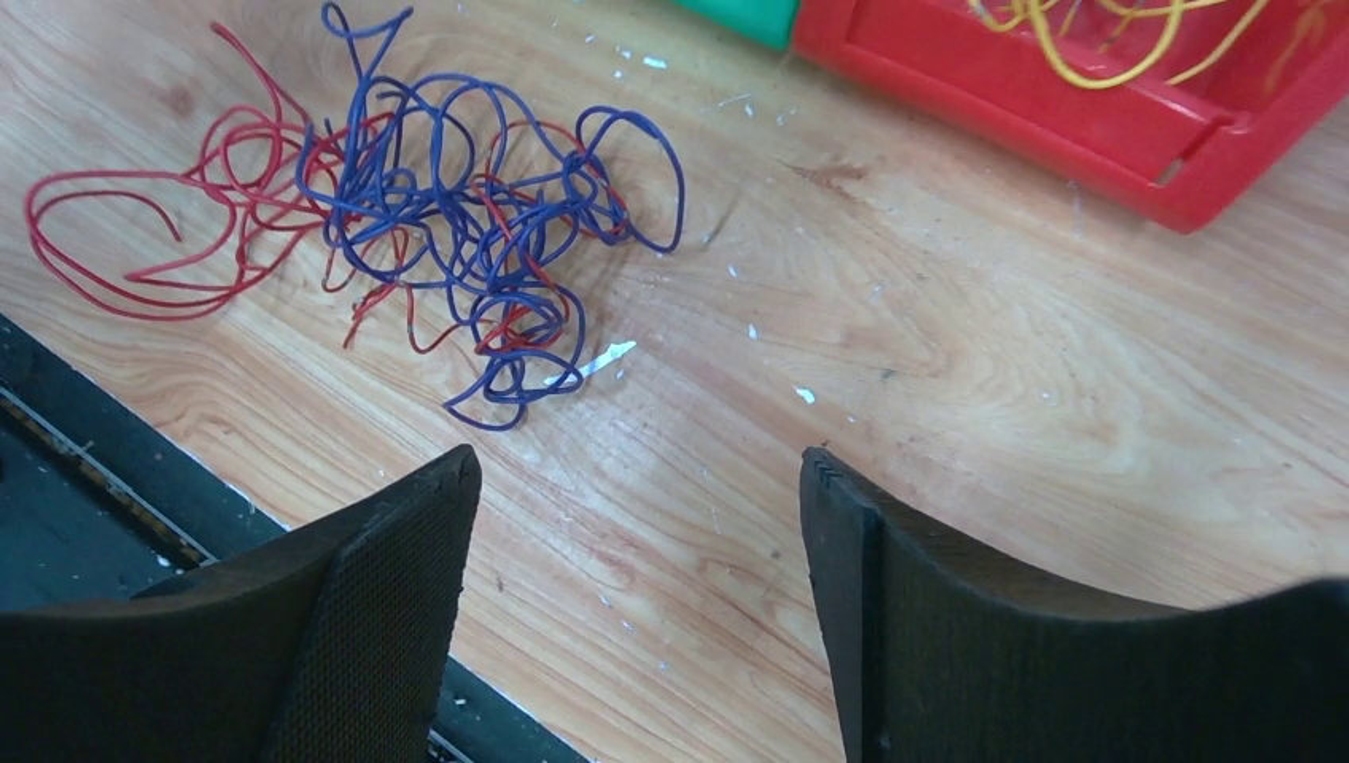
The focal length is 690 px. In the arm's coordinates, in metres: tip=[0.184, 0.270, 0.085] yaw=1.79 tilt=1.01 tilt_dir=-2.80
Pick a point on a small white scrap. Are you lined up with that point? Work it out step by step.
Small white scrap: at (616, 350)
Where the gripper would land if it went straight down: (696, 466)
Error right in the picture ~ -0.026 m
Error up in the picture ~ 0.039 m
Picture right, in the arm's axes = (cos(yaw), sin(yaw)) = (cos(1.79), sin(1.79)) = (-0.217, 0.976)
Picture up, in the arm's axes = (-sin(yaw), cos(yaw)) = (-0.976, -0.217)
Move = error right * picture right + error up * picture up = -0.026 * (-0.217, 0.976) + 0.039 * (-0.976, -0.217) = (-0.032, -0.034) m
Target = tip + move = (0.184, 0.270) + (-0.032, -0.034) = (0.152, 0.236) m
Distance to move = sqrt((-0.032)**2 + (-0.034)**2) = 0.047 m
Lined up (within 0.02 m)? 0.047 >= 0.02, so no
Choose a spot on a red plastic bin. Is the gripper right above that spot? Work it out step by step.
Red plastic bin: at (1163, 143)
Where the gripper would land if it went straight down: (696, 466)
Error right in the picture ~ 0.123 m
Error up in the picture ~ 0.078 m
Picture right, in the arm's axes = (cos(yaw), sin(yaw)) = (cos(1.79), sin(1.79)) = (-0.217, 0.976)
Picture up, in the arm's axes = (-sin(yaw), cos(yaw)) = (-0.976, -0.217)
Move = error right * picture right + error up * picture up = 0.123 * (-0.217, 0.976) + 0.078 * (-0.976, -0.217) = (-0.103, 0.103) m
Target = tip + move = (0.184, 0.270) + (-0.103, 0.103) = (0.081, 0.373) m
Distance to move = sqrt((-0.103)**2 + 0.103**2) = 0.146 m
Lined up (within 0.02 m)? 0.146 >= 0.02, so no
